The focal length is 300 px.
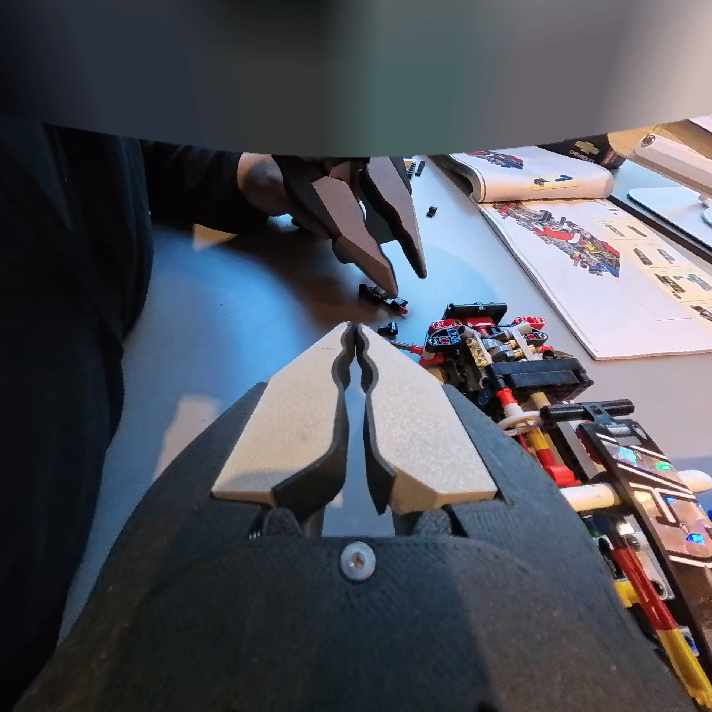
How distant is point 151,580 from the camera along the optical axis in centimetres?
5.1

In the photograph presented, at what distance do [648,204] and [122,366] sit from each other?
627 millimetres

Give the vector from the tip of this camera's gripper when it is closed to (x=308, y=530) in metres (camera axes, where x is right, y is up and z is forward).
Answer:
(-0.023, -0.101, -0.004)

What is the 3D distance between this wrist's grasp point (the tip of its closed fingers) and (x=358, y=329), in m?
0.025

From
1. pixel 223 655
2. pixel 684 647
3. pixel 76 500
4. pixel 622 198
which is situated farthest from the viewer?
pixel 622 198

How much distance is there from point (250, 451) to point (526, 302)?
0.916ft

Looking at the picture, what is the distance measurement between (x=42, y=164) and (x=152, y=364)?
0.119 meters

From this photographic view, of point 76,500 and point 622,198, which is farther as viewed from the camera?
point 622,198

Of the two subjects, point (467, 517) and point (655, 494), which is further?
point (655, 494)

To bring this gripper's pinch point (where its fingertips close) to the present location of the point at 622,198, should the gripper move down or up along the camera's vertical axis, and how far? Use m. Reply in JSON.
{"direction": "up", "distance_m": 0.211}

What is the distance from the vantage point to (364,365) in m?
0.115

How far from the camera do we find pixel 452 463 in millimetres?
71

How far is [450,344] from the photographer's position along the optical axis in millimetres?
197

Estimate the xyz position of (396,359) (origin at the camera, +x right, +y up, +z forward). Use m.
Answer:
(0.015, -0.001, 0.108)

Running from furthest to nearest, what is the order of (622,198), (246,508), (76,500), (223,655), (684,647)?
(622,198)
(76,500)
(684,647)
(246,508)
(223,655)

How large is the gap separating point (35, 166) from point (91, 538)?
0.167m

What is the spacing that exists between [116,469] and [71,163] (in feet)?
0.524

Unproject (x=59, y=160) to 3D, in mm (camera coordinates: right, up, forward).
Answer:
(-140, 92, 141)

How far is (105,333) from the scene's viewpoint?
0.175 meters

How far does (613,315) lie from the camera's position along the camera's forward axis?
26.4 centimetres

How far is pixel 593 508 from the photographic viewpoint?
109mm

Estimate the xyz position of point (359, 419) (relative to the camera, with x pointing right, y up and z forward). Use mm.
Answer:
(2, -41, 191)

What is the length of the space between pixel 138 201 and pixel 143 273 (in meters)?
0.049

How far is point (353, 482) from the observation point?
16.8 centimetres

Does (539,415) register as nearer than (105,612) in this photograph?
No

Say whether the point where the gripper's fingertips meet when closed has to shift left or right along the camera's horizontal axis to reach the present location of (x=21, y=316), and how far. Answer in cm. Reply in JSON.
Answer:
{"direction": "left", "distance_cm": 12.9}

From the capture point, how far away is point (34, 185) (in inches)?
4.77
